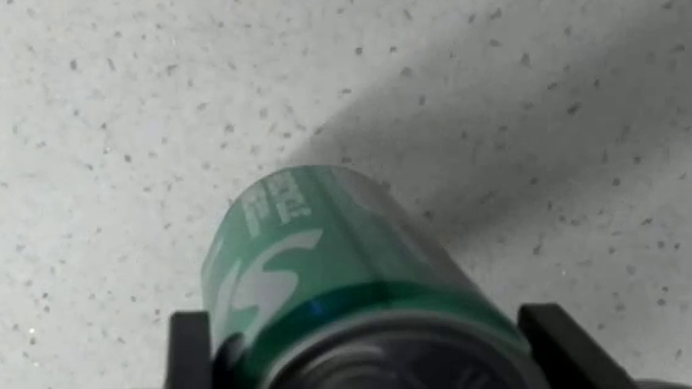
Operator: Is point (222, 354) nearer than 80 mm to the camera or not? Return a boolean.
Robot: false
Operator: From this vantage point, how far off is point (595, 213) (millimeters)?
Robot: 290 mm
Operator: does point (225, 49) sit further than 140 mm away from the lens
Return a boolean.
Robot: true
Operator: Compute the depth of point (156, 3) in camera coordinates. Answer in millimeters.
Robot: 250 mm
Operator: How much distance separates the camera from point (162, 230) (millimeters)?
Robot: 268 mm
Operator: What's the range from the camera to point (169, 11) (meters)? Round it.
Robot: 0.25 m
